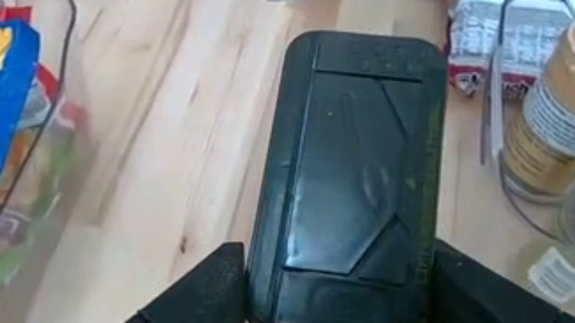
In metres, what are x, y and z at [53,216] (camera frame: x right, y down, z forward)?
(-0.143, 0.034, 0.347)

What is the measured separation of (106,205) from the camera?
1.157 feet

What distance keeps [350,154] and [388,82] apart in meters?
0.016

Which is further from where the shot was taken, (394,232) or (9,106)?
(9,106)

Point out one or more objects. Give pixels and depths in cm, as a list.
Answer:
- dark green rectangular packet [348, 180]: 9.8 cm

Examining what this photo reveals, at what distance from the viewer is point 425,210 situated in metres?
0.096

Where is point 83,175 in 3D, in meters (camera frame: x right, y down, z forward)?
(-0.131, 0.009, 0.364)

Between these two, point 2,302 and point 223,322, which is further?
point 2,302

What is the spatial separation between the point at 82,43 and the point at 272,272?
0.384 metres

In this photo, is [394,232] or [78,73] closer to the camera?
[394,232]

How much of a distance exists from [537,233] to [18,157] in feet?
0.981

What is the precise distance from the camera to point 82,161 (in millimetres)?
370

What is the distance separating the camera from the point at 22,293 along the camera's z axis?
1.041ft

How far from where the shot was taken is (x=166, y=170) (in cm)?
36.9

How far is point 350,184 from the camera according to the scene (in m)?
0.098

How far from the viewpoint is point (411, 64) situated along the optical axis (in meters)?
0.106

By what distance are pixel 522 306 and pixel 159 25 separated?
16.13 inches

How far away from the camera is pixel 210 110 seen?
399 millimetres
